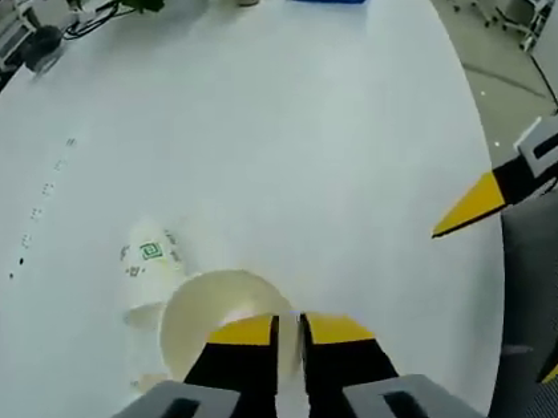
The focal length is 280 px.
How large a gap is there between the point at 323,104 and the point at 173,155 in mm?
202

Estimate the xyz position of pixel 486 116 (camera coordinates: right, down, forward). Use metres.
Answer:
(1.300, -0.549, 1.329)

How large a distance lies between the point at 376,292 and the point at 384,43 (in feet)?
1.34

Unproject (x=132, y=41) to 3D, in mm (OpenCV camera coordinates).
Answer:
(-318, -347, 460)

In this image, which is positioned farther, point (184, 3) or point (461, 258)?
point (184, 3)

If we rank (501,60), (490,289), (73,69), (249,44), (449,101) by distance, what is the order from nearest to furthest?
(490,289) → (449,101) → (249,44) → (73,69) → (501,60)

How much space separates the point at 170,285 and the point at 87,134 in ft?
1.03

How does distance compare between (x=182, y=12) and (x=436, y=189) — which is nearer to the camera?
(x=436, y=189)

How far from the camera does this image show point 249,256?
0.27 m

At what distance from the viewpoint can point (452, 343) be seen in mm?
216

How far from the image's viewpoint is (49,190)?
12.39 inches

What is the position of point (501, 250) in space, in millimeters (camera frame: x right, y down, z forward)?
(255, 55, 247)

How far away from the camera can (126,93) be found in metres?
0.38

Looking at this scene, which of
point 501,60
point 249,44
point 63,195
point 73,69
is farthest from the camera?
point 501,60

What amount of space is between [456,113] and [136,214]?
44.4 cm

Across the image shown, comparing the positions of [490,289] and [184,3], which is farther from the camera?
[184,3]

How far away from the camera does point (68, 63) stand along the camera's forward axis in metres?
0.47

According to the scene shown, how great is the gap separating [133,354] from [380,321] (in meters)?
0.24

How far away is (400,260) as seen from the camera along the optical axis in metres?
0.26

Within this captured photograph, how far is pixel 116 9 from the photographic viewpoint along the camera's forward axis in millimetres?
563

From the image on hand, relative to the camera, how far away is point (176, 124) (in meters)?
0.34

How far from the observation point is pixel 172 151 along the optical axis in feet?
1.07

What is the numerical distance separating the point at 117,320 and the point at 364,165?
1.045 ft
